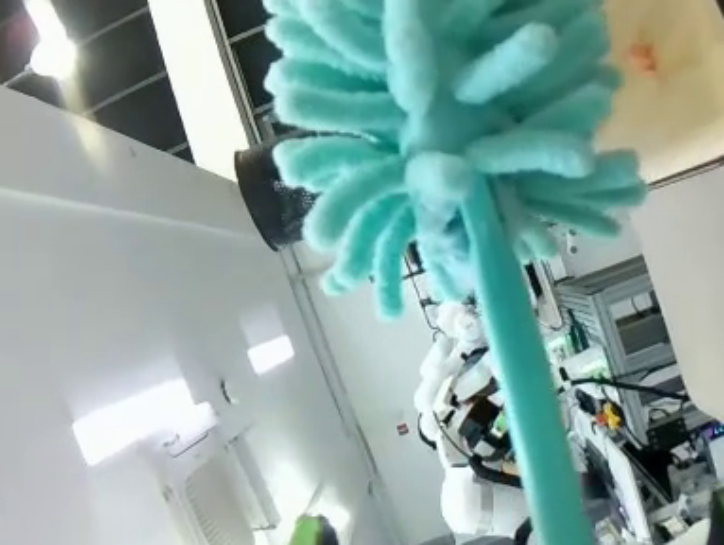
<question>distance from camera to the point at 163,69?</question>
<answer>509.2 centimetres</answer>
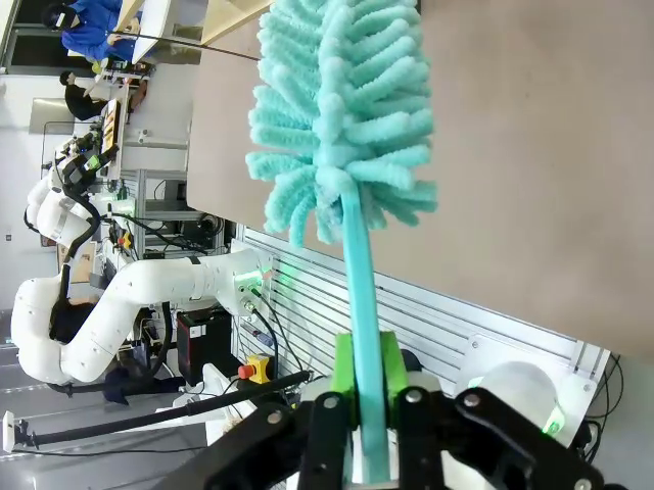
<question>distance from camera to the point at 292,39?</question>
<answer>14.2 centimetres</answer>
